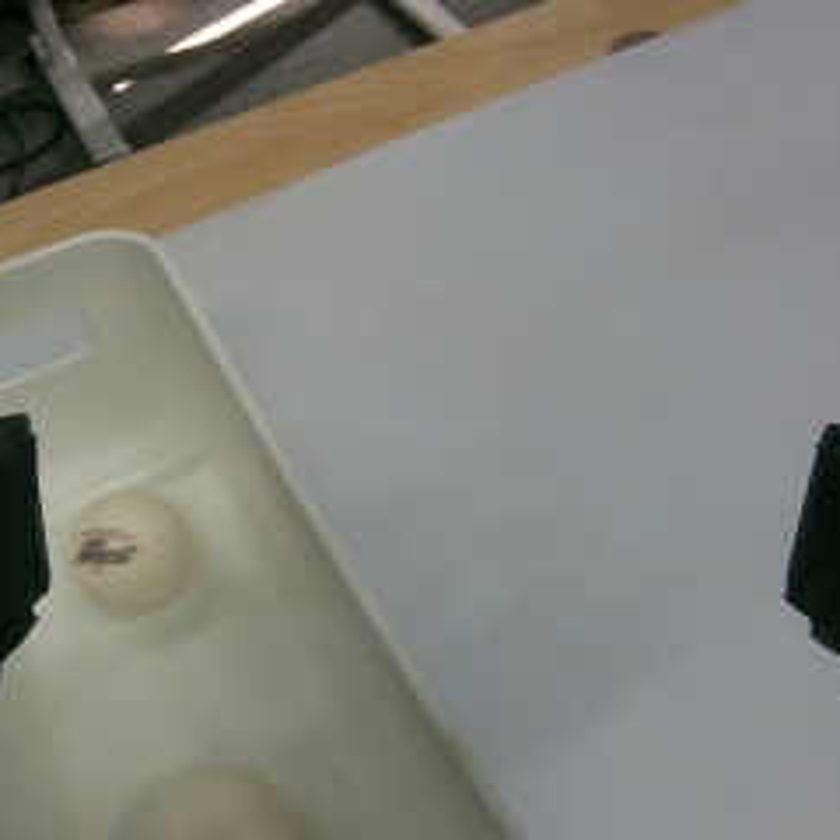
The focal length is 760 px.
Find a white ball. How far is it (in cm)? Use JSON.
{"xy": [215, 803], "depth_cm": 22.5}
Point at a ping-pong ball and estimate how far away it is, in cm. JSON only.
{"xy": [131, 565], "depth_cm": 24.4}
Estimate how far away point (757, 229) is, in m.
0.356
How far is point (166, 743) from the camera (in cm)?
23.6
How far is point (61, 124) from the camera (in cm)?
149.9
